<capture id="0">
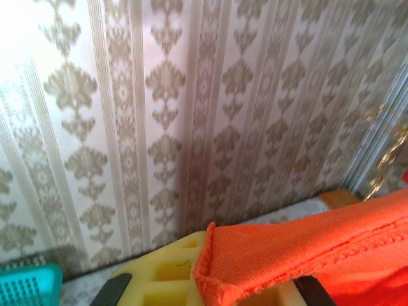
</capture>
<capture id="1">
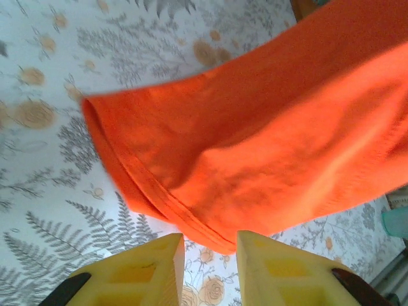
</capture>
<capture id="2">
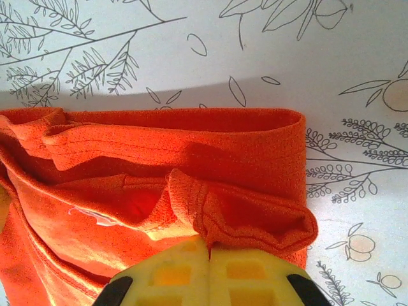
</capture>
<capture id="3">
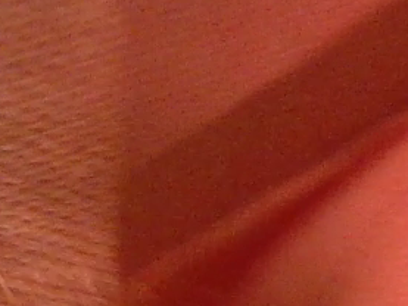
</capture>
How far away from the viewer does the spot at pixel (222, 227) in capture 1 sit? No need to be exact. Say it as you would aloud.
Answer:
Twenty-six centimetres
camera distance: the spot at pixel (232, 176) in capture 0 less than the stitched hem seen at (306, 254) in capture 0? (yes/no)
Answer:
No
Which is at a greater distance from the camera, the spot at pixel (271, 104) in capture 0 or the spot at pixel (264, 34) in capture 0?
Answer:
The spot at pixel (271, 104) in capture 0
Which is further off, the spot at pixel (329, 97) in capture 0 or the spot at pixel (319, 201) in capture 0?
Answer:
The spot at pixel (319, 201) in capture 0
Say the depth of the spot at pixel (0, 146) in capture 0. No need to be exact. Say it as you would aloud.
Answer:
Thirty-five centimetres
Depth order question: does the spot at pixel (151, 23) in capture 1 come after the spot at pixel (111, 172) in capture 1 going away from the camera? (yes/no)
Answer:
Yes
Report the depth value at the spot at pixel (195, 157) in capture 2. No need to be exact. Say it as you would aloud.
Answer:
Ten centimetres
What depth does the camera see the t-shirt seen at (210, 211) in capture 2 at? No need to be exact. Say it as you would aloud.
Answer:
Eight centimetres
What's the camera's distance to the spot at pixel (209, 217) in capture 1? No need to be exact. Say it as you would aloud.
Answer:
Twenty-six centimetres
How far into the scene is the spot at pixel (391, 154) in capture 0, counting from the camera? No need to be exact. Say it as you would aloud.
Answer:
Seventy-six centimetres
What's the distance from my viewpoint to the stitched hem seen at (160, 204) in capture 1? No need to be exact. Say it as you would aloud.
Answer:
Twenty-five centimetres
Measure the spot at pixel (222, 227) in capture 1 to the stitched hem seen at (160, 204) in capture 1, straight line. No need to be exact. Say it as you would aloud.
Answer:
Seven centimetres
